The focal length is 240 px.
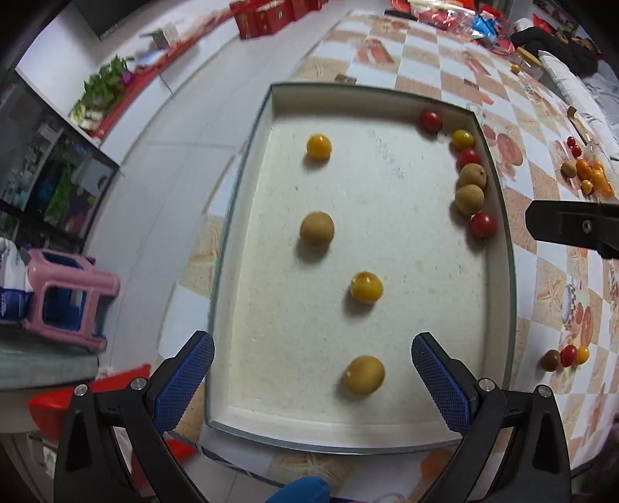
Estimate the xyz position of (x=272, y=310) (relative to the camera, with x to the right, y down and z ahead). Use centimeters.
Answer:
(-2.8, 3.3, 16.6)

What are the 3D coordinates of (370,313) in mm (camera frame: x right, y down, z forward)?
(40, 35, 160)

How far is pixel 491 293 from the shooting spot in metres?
0.15

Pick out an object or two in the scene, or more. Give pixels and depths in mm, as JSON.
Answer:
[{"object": "yellow tomato", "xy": [318, 146], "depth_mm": 174}, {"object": "longan", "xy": [317, 228], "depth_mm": 153}, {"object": "yellowish-brown fruit", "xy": [363, 375], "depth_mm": 134}]

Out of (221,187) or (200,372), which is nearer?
(200,372)

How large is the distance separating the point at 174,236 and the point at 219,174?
313 millimetres

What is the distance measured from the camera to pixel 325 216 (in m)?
0.16

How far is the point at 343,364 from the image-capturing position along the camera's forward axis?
15.4 cm

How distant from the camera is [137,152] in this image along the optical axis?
0.99m

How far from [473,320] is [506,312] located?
0.097ft

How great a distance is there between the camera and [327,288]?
0.544 ft

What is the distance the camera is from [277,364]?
0.16 m

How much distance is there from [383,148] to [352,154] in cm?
3.0

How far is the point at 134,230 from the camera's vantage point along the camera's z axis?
2.852 ft

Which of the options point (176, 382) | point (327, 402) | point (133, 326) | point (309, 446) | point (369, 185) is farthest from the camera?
point (133, 326)

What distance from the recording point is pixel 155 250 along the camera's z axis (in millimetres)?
836

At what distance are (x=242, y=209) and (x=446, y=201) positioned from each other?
0.17 meters

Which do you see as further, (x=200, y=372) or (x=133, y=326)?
(x=133, y=326)
